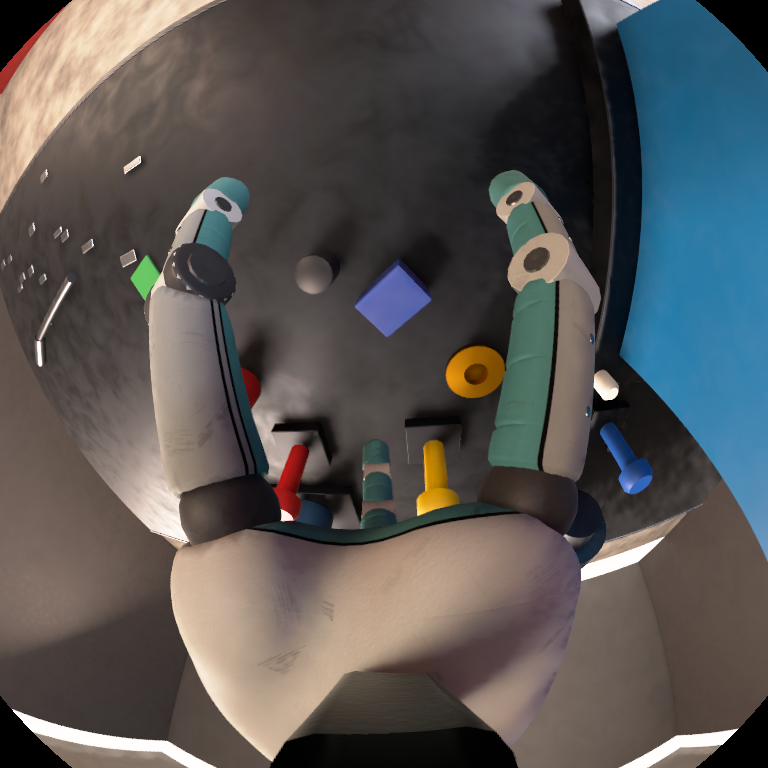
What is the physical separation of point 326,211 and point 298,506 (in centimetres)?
31.3

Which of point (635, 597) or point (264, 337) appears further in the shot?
point (635, 597)

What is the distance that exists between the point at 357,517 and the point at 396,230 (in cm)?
44.7

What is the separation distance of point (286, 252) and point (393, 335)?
0.462 feet

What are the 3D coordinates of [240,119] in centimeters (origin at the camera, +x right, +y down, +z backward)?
(-13.9, -25.7, -18.4)

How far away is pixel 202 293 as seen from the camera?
51mm

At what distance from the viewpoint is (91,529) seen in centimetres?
181.6

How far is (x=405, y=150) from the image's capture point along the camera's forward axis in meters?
0.21

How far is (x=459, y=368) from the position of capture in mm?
318

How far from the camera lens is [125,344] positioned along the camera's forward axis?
1.098 ft

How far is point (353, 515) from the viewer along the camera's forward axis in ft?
1.58

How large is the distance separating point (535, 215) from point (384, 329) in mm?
213

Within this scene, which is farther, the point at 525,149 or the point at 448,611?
the point at 525,149

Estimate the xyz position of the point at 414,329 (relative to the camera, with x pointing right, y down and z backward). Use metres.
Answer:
(0.032, -0.057, -0.306)

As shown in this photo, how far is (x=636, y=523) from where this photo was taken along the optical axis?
1.831 feet

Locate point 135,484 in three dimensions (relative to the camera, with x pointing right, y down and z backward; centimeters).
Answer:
(-67.5, 27.3, -58.0)

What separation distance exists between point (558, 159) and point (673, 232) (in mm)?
126

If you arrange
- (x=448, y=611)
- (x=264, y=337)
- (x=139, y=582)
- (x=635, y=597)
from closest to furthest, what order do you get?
(x=448, y=611), (x=264, y=337), (x=139, y=582), (x=635, y=597)

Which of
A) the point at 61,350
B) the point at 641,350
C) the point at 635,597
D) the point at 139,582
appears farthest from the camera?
the point at 635,597

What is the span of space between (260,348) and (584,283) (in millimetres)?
336

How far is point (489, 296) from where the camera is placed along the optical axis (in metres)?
0.28

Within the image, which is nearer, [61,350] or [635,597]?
[61,350]

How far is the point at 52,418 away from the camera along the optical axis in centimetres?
159.7
